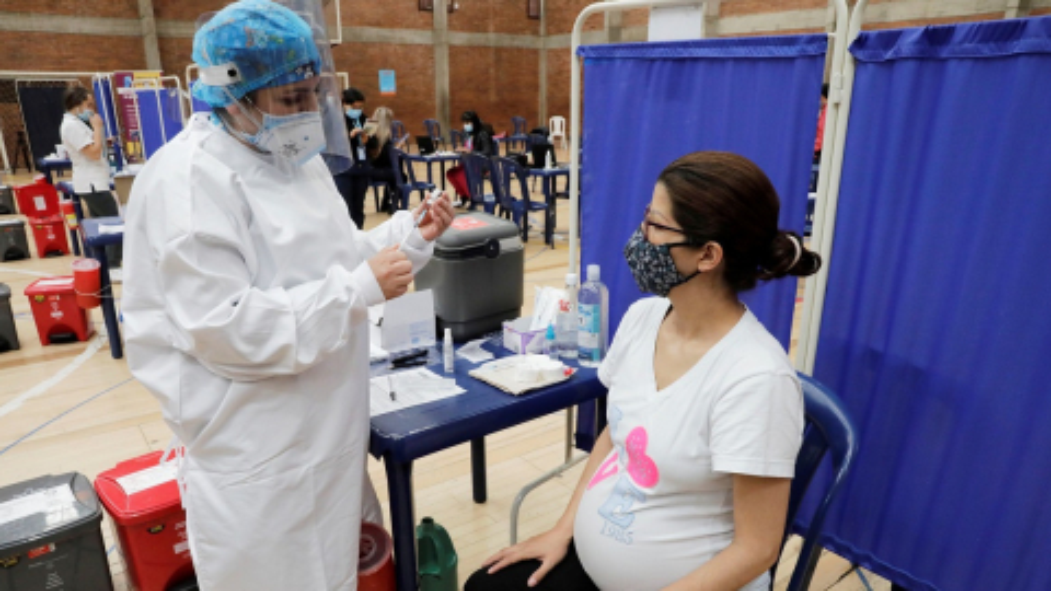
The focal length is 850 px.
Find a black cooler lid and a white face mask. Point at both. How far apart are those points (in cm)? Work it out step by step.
Black cooler lid: pixel (476, 233), depth ≈ 188.3 cm
White face mask: pixel (287, 136), depth ≈ 136.7 cm
Gap across the image ≈ 29.9 cm
Depth gap = 188.3 − 136.7 = 51.6 cm
Distance = √(gap across the image² + depth gap²) = √(29.9² + 51.6²) = 59.6 cm
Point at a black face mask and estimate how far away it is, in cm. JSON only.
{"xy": [653, 265], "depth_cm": 130.8}
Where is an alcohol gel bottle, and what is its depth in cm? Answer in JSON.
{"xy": [592, 320], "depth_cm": 176.9}
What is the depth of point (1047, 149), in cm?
128.3
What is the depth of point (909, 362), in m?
1.48
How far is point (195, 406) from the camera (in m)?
1.34
